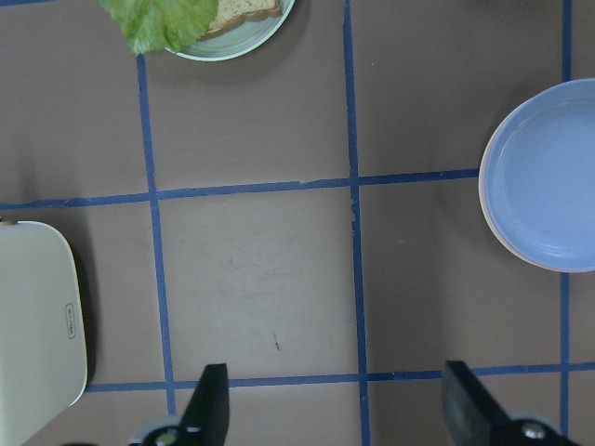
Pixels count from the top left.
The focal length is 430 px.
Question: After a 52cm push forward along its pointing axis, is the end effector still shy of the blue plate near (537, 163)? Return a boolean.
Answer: False

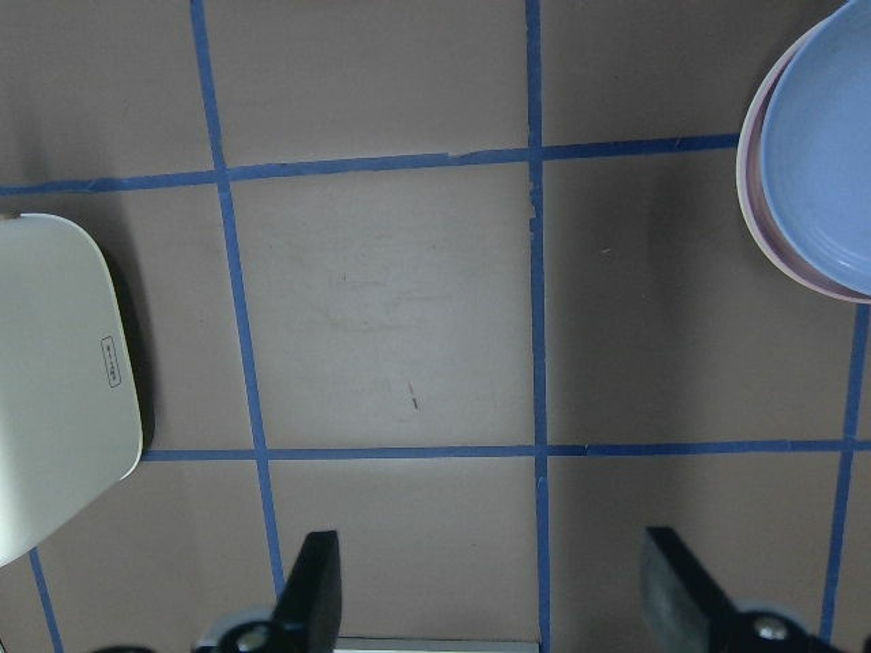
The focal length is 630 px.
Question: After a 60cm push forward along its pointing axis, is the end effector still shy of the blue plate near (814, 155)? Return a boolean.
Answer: False

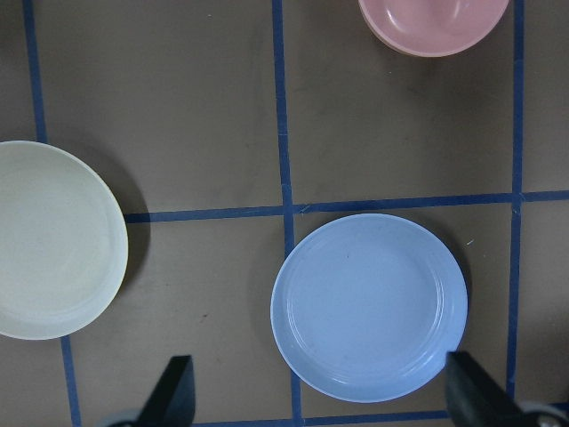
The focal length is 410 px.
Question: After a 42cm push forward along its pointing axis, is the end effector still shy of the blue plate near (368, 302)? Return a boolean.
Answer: False

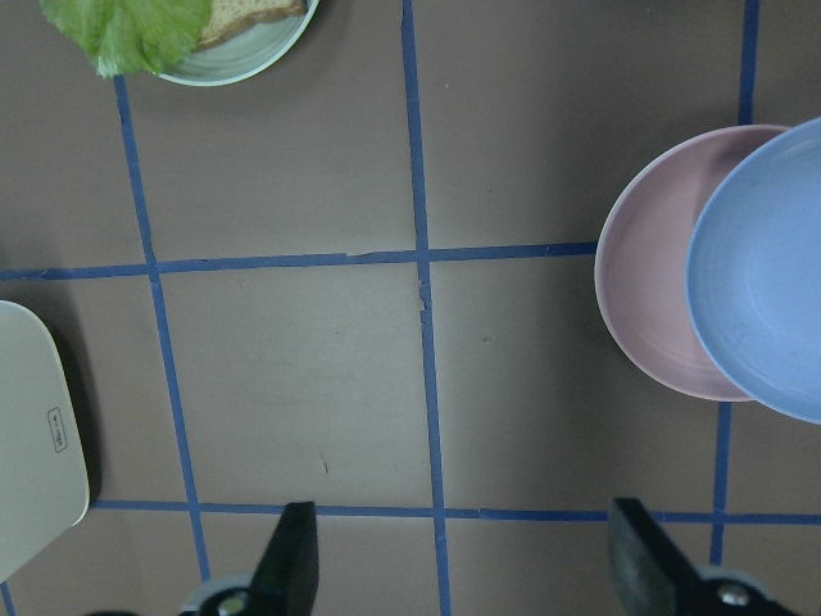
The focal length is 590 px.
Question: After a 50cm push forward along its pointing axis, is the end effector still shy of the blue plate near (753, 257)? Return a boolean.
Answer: False

